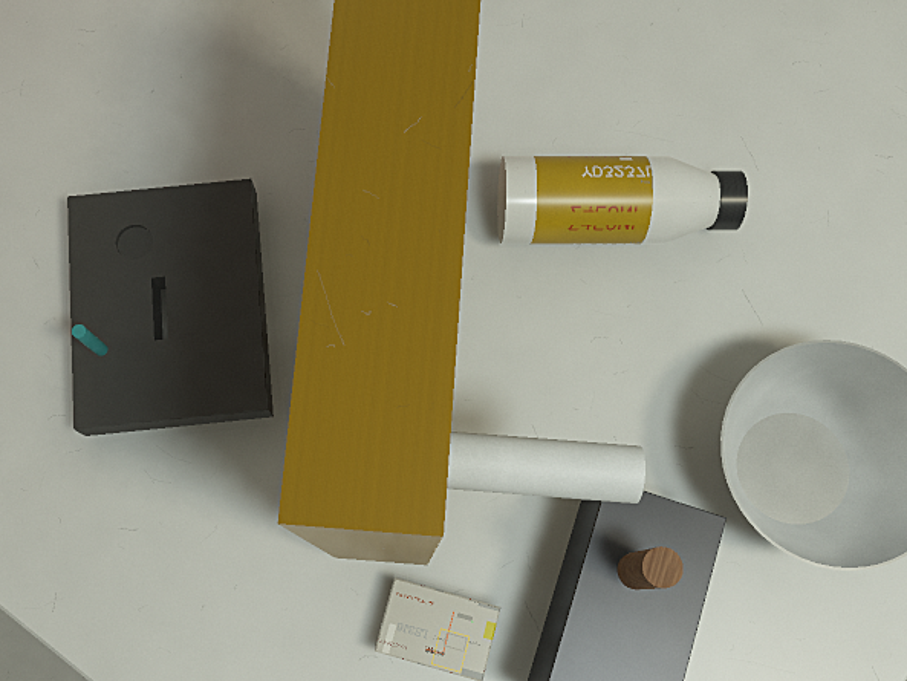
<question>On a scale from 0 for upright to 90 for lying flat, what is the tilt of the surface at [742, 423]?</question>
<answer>28 degrees</answer>
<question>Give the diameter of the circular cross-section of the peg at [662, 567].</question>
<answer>0.6 inches</answer>
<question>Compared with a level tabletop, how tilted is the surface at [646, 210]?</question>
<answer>38 degrees</answer>
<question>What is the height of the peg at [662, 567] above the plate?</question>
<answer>1.6 inches</answer>
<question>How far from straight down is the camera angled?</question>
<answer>17 degrees</answer>
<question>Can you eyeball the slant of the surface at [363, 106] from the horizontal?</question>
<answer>0 degrees</answer>
